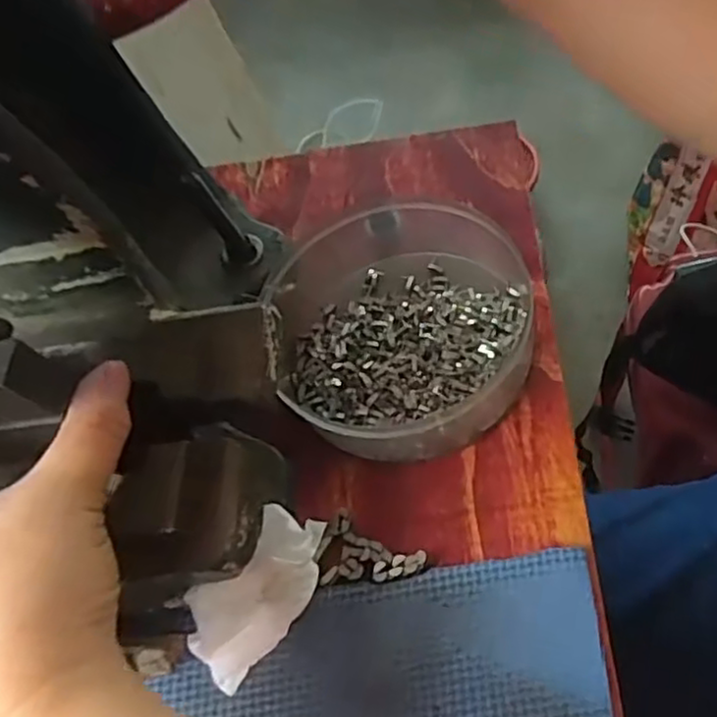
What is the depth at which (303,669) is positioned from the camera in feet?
1.009

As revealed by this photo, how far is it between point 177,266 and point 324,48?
1519 mm

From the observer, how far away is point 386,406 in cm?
36.3

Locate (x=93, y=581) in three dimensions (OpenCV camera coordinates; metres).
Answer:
(-0.081, 0.073, 0.250)

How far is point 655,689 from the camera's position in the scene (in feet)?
1.372

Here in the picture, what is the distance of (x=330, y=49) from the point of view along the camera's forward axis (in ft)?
5.817

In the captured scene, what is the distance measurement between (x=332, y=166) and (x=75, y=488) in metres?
0.282

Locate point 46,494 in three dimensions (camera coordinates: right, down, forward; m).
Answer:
(-0.096, 0.045, 0.256)

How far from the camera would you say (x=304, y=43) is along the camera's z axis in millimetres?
1763

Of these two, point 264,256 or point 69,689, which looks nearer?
point 69,689

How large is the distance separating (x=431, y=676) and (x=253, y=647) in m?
0.076

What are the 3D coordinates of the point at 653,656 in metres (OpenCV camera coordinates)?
(0.197, 0.200, 0.423)

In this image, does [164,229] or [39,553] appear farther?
[164,229]

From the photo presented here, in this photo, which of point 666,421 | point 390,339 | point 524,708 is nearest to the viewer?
point 524,708

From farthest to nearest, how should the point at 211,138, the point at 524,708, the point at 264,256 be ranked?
the point at 211,138 > the point at 264,256 > the point at 524,708

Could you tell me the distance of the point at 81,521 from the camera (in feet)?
0.839

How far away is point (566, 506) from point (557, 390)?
0.063 m

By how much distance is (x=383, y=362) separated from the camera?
37.5 cm

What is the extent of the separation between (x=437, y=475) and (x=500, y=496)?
34 mm

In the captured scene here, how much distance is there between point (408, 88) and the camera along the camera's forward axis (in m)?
1.860

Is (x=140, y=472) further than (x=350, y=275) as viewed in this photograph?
No

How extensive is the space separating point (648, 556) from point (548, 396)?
14.0 cm

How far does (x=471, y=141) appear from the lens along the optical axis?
448 mm
